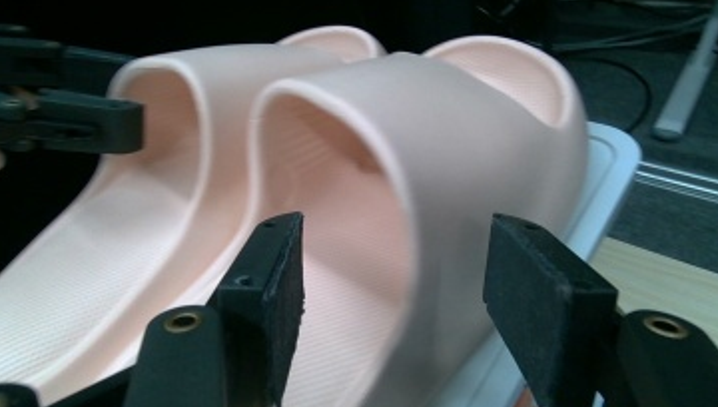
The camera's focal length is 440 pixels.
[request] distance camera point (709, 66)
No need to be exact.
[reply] That's 1.39 meters.
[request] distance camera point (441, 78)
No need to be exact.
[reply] That's 0.15 meters.
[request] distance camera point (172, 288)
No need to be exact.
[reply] That's 0.17 meters.
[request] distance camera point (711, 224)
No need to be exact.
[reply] That's 1.07 meters.
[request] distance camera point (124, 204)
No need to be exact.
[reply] That's 0.21 meters.
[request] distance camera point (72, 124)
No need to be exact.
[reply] That's 0.18 meters.
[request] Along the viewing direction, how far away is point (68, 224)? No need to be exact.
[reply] Estimated at 0.21 meters.
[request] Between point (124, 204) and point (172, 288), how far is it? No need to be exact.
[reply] Somewhere around 0.07 meters.
